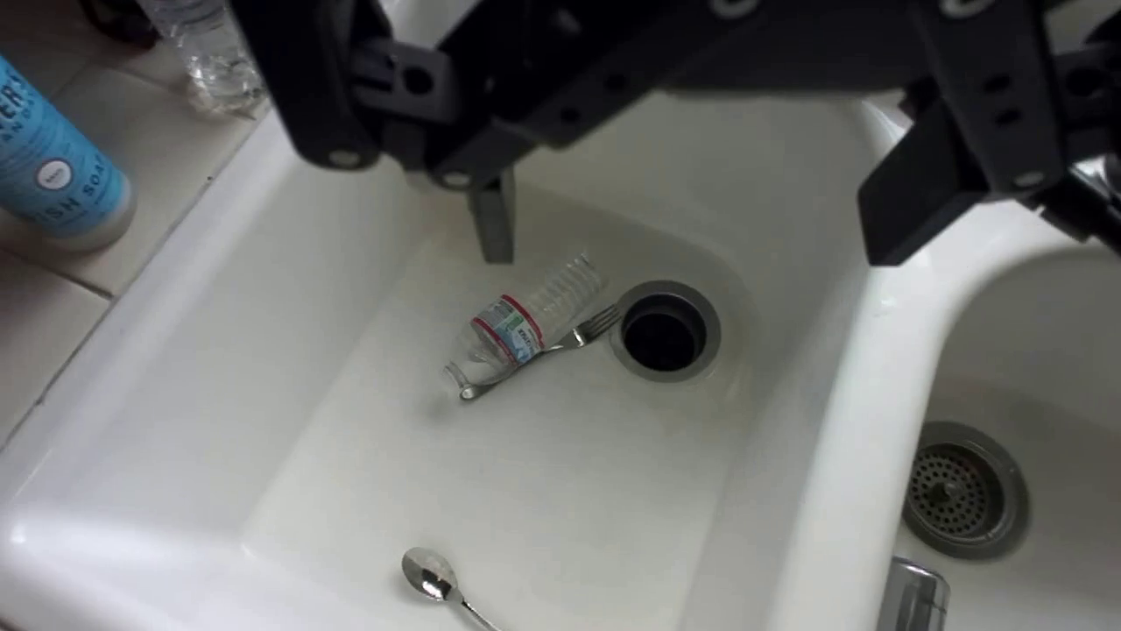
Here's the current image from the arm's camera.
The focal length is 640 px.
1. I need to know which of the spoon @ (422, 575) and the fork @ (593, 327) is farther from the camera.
I'd go with the fork.
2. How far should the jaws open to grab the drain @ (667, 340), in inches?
2.6 in, roughly.
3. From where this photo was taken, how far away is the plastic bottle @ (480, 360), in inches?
It's roughly 16.1 in from the lens.
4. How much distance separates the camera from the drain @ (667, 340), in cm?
Approximately 42.8 cm.
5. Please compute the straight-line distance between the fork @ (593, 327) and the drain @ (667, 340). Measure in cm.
It's about 5.0 cm.
